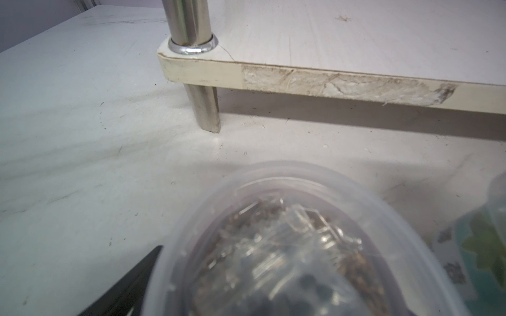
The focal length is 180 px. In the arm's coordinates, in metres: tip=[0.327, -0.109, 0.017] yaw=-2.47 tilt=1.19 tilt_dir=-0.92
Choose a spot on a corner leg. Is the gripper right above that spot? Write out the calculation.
Corner leg: pixel (203, 95)
Spot straight below the gripper: (248, 259)
Offset right in the picture: about -0.034 m
Offset up in the picture: about 0.091 m
Picture right, in the arm's axes = (cos(yaw), sin(yaw)) = (cos(-2.47), sin(-2.47)) = (-0.783, -0.622)
Picture up, in the arm's axes = (-sin(yaw), cos(yaw)) = (0.622, -0.783)
Move = offset right * picture right + offset up * picture up = -0.034 * (-0.783, -0.622) + 0.091 * (0.622, -0.783) = (0.083, -0.050) m
Goal = tip + move = (0.327, -0.109) + (0.083, -0.050) = (0.410, -0.159) m
Length of the move = sqrt(0.083^2 + (-0.050)^2) = 0.097 m
Lined up (within 0.02 m)? 0.097 >= 0.02, so no
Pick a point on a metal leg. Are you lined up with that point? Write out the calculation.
Metal leg: pixel (192, 40)
Spot straight below the gripper: (248, 259)
Offset right in the picture: about -0.035 m
Offset up in the picture: about 0.091 m
Picture right, in the arm's axes = (cos(yaw), sin(yaw)) = (cos(-2.47), sin(-2.47)) = (-0.783, -0.622)
Picture up, in the arm's axes = (-sin(yaw), cos(yaw)) = (0.622, -0.783)
Move = offset right * picture right + offset up * picture up = -0.035 * (-0.783, -0.622) + 0.091 * (0.622, -0.783) = (0.084, -0.049) m
Goal = tip + move = (0.327, -0.109) + (0.084, -0.049) = (0.411, -0.158) m
Length of the move = sqrt(0.084^2 + (-0.049)^2) = 0.097 m
Lined up (within 0.02 m)? 0.097 >= 0.02, so no
